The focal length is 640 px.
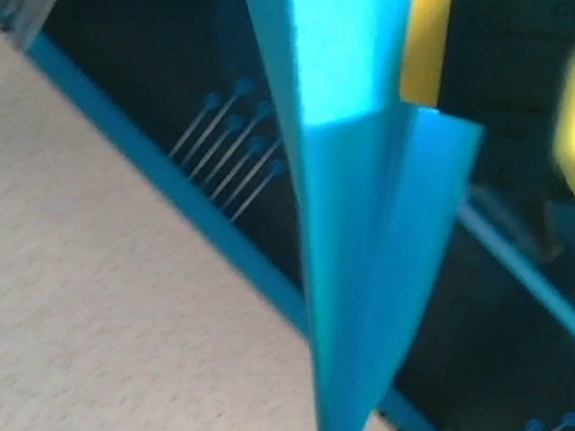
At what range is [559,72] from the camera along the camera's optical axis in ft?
0.562

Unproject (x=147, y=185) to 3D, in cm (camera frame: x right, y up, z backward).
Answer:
(-15.4, 3.2, -72.7)

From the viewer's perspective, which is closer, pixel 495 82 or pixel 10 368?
pixel 495 82

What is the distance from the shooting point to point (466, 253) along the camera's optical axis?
0.699m

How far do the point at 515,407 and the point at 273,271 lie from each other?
0.330m

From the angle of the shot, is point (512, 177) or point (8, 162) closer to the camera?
point (512, 177)

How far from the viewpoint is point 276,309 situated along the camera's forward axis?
712 millimetres

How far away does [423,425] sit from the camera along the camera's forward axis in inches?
29.44

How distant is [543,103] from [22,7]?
0.794 m

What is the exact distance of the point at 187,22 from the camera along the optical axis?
30.42 inches

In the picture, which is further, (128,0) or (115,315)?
(128,0)

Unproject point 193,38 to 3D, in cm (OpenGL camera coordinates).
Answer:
(-10.8, 20.5, -77.4)

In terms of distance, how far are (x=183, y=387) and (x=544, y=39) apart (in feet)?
1.436

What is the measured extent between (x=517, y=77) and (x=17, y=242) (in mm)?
465

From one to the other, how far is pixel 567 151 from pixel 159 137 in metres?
0.750

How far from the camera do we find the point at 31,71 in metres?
0.748

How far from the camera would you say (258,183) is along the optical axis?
2.554ft

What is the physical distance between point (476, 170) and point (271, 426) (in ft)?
1.425

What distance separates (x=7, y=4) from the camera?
824 mm

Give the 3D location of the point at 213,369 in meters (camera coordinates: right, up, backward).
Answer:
(-0.067, -0.140, -0.572)

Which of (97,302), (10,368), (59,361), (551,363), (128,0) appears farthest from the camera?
(128,0)

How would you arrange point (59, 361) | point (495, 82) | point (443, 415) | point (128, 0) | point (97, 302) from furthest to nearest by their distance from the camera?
point (128, 0), point (443, 415), point (97, 302), point (59, 361), point (495, 82)

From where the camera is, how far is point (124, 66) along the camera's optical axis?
81.6 cm
